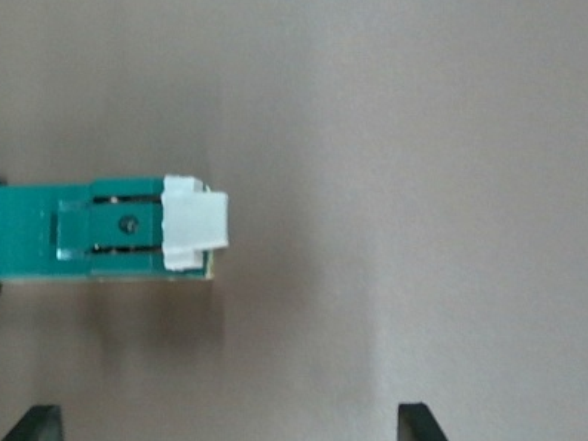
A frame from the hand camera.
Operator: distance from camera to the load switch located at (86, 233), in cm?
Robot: The depth is 25.2 cm.
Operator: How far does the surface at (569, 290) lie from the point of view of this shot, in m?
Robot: It's about 0.285 m away.
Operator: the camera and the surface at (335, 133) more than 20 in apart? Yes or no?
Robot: no
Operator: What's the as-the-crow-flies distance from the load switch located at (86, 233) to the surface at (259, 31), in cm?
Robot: Somewhere around 13.8 cm.
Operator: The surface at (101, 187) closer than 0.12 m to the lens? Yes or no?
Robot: no
